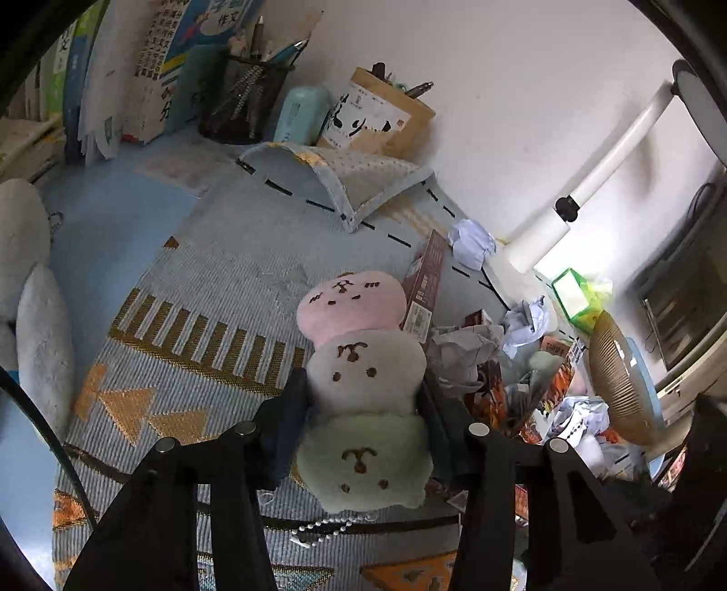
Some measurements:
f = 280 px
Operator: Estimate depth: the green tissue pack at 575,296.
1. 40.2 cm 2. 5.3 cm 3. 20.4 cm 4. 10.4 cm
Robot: 1.
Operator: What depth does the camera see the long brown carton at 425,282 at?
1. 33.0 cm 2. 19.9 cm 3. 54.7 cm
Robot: 2.
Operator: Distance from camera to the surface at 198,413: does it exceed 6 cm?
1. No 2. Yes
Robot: 2.
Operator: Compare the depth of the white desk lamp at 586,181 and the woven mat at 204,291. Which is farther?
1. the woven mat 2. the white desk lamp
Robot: 2.
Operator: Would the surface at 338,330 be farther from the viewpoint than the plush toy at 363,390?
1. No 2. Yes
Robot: 2.
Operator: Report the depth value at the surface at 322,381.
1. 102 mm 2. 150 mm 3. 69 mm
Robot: 1.
